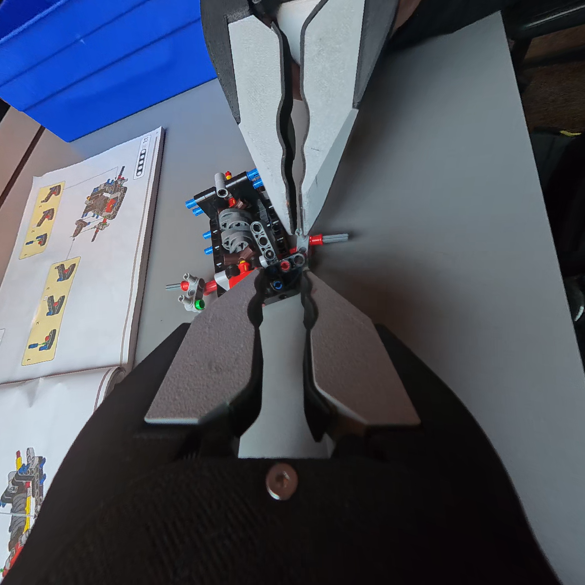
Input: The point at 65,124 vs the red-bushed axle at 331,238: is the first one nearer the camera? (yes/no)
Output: no
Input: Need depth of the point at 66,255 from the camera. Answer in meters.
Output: 0.259m
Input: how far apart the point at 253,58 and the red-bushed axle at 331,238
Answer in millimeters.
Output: 98mm
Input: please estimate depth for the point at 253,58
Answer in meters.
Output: 0.128m
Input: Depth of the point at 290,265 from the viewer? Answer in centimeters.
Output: 14.6cm
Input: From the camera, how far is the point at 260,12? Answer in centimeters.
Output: 12.7cm
